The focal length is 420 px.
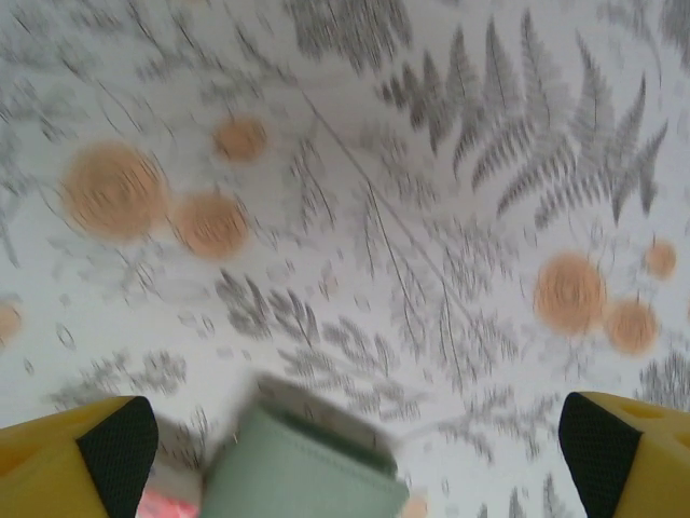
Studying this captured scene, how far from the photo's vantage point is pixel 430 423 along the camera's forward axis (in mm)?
198

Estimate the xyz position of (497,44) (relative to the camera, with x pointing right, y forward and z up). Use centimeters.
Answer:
(7.2, 20.2, 10.4)

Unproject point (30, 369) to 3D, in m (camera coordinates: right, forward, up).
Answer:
(-0.127, 0.166, -0.044)

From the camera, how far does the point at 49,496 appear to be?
0.06m

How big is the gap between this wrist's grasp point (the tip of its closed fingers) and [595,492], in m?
0.05

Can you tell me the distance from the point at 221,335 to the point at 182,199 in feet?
0.20

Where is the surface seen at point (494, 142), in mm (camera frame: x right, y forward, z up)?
(70, 203, 56)

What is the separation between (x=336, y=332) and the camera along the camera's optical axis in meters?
0.19

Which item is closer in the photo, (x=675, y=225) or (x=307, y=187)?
(x=307, y=187)

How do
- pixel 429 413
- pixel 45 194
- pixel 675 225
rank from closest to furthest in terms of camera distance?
pixel 45 194 < pixel 429 413 < pixel 675 225

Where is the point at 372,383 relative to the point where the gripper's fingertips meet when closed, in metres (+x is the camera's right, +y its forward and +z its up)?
(0.009, 0.098, -0.022)

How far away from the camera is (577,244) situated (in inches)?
8.32

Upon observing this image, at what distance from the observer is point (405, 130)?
0.637 feet

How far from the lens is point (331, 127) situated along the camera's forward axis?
0.19m

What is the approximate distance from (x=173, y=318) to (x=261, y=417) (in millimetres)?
56

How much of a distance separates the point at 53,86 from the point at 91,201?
48 millimetres

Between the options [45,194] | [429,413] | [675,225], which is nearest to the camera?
[45,194]

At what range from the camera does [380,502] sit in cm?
17.9

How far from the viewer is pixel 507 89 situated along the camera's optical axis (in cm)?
20.4

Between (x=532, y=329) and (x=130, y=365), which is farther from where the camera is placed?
(x=532, y=329)

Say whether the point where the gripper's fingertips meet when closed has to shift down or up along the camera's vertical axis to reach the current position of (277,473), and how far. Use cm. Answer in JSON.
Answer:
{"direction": "down", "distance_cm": 5.3}

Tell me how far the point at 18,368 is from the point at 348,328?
5.28 inches

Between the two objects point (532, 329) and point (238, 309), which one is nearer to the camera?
point (238, 309)

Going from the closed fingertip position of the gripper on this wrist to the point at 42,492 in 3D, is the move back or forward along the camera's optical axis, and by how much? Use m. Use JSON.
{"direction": "back", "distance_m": 0.031}

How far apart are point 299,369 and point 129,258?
8.5 centimetres

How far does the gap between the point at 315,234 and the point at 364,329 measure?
0.05 meters

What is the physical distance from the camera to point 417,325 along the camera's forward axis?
196 mm
